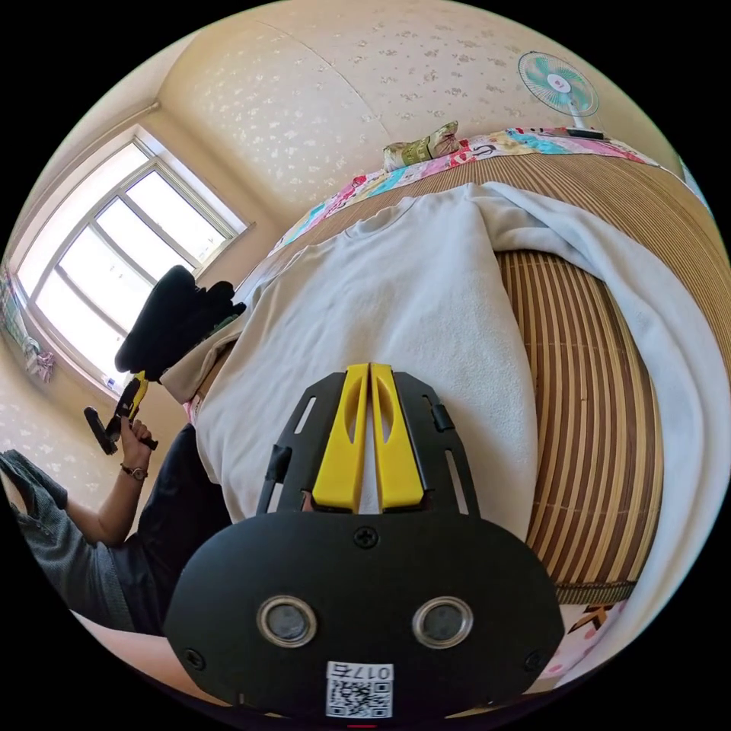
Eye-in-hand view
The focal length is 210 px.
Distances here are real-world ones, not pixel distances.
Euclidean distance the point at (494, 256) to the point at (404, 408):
0.158 m
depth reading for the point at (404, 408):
0.090 m
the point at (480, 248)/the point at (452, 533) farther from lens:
the point at (480, 248)
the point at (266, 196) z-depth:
1.499 m
